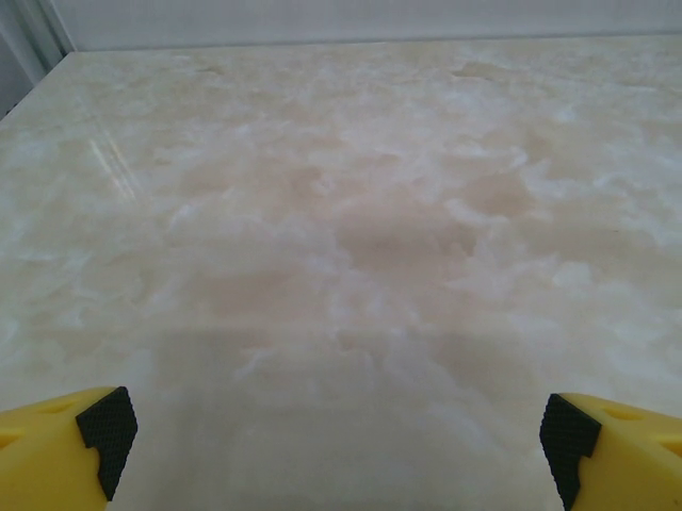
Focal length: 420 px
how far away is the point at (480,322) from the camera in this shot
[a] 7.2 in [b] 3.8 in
[a]

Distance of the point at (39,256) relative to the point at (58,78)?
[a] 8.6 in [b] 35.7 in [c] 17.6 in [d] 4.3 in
[a]

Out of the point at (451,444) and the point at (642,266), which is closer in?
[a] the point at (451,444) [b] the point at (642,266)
[a]

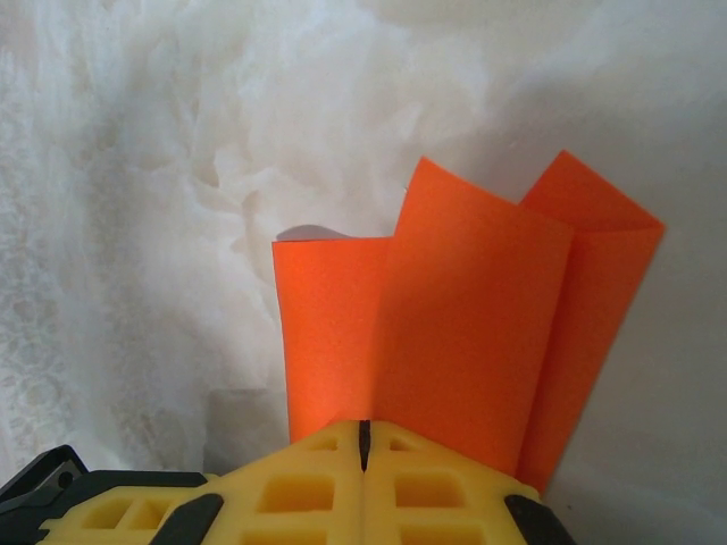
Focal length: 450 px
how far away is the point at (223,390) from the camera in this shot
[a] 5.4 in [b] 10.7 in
[a]

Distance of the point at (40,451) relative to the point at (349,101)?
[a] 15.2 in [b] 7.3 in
[a]

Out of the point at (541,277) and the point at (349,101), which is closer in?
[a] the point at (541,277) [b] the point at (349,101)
[a]

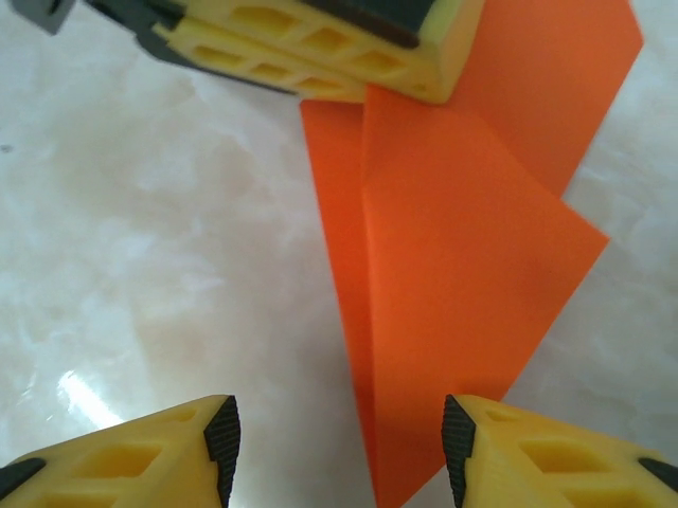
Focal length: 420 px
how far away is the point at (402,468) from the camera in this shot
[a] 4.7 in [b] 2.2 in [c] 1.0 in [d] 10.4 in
[a]

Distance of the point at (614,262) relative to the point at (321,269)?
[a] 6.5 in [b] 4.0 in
[b]

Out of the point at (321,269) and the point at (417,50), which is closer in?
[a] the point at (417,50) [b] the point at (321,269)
[a]

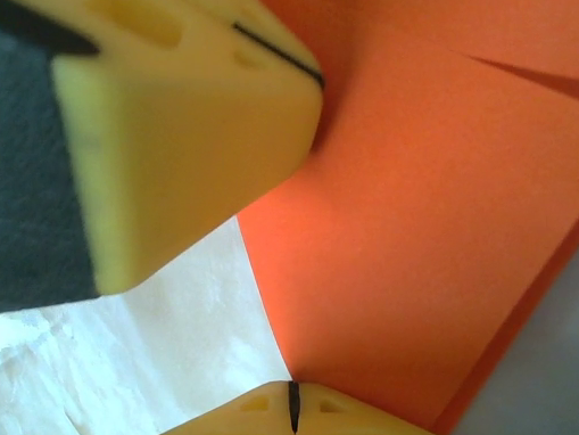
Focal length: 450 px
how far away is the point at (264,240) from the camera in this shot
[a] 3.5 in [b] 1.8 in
[a]

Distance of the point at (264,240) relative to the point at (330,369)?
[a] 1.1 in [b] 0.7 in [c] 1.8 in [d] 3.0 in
[a]

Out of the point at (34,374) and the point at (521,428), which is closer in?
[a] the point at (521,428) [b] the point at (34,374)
[a]

